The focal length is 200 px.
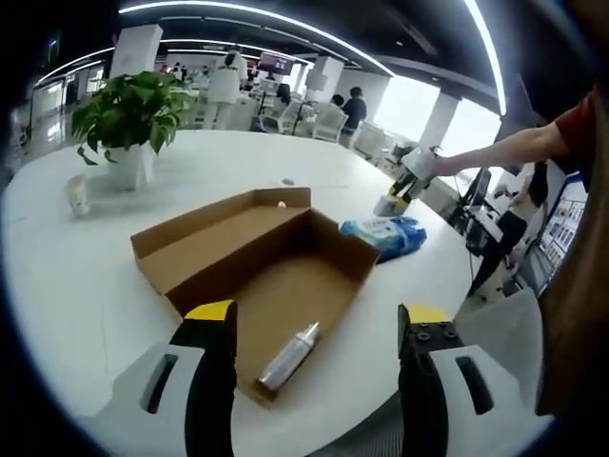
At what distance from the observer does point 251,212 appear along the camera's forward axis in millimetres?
405

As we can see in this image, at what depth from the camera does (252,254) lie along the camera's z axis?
0.936 ft

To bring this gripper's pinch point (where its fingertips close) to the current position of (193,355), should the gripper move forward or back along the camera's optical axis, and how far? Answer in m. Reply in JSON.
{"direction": "back", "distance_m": 0.069}

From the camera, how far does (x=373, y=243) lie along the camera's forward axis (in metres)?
0.41

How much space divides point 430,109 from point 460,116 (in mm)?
827

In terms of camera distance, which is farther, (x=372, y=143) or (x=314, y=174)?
(x=372, y=143)

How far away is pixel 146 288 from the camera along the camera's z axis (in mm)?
220

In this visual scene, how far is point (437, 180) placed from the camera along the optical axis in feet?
6.82

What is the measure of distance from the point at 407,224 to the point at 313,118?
316.3cm

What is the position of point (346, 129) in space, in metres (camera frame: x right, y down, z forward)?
(0.601, -1.612, 3.316)

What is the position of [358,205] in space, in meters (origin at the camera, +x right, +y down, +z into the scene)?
(0.149, -0.051, 0.657)

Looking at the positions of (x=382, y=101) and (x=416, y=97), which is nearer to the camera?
(x=416, y=97)

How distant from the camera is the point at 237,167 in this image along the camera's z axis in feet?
2.03

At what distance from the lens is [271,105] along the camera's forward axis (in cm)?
285.8

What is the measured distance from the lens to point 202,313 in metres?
0.09

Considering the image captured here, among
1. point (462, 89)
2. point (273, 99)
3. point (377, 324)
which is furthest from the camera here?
point (462, 89)

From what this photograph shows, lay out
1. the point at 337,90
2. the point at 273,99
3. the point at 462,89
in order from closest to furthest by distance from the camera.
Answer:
1. the point at 273,99
2. the point at 462,89
3. the point at 337,90

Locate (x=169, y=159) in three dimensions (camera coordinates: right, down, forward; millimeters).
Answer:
(-485, -206, 534)

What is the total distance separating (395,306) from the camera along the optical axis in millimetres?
354

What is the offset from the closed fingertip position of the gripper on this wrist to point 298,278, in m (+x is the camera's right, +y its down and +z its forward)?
(-0.023, 0.051, 0.220)

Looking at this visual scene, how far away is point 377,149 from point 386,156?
0.82 metres

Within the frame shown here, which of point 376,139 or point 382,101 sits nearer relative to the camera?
point 376,139

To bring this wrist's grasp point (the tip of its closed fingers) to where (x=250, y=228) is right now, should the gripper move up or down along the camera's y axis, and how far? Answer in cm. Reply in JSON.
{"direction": "up", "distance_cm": 3.7}

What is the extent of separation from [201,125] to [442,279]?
2.99 m

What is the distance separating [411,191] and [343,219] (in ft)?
0.67

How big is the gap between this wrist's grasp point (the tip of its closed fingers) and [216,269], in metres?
0.15

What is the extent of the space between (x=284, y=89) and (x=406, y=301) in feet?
10.35
